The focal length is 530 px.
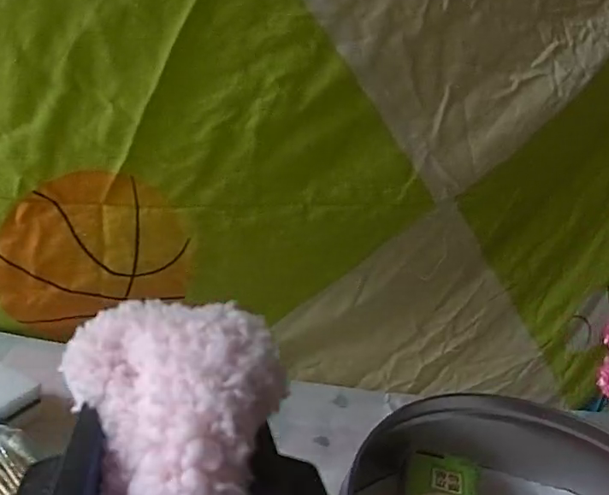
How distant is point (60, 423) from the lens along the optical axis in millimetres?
291

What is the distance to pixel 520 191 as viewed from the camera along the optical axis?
16.00 inches

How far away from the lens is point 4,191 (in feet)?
1.023

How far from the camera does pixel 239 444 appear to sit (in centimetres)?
9.0

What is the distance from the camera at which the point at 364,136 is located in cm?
35.3

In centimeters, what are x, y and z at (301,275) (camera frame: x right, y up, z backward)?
(-0.2, -2.1, -39.1)

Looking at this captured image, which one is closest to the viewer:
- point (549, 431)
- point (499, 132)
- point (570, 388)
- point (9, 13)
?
point (9, 13)

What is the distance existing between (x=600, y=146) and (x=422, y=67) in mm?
201

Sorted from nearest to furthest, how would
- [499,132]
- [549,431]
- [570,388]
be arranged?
[549,431]
[499,132]
[570,388]

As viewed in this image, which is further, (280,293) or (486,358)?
(486,358)

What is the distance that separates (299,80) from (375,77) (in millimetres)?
53

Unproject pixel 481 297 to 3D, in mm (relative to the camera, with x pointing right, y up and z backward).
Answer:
(157, -41, -441)

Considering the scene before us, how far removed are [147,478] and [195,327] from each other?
0.112ft

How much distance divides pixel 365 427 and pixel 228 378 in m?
0.311

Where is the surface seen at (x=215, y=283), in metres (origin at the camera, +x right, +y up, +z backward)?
(-0.064, -0.026, -0.376)

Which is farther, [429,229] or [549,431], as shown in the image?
[429,229]

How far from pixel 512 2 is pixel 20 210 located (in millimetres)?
391

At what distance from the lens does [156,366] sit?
9.9 cm

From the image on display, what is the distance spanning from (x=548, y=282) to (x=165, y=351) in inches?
16.98

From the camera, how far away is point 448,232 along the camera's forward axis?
404 mm

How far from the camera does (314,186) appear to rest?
0.358 metres

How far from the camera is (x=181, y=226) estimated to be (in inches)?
13.71

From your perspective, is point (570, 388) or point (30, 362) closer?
point (30, 362)
